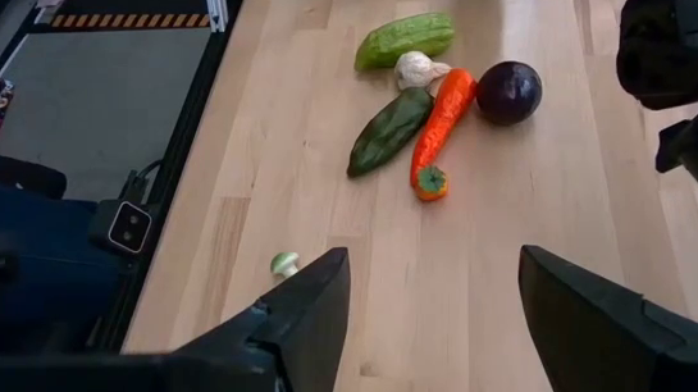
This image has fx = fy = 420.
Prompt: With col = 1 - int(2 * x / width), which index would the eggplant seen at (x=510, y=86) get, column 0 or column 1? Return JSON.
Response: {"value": "column 0"}

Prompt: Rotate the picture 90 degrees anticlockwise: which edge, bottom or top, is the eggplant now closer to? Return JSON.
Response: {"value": "top"}

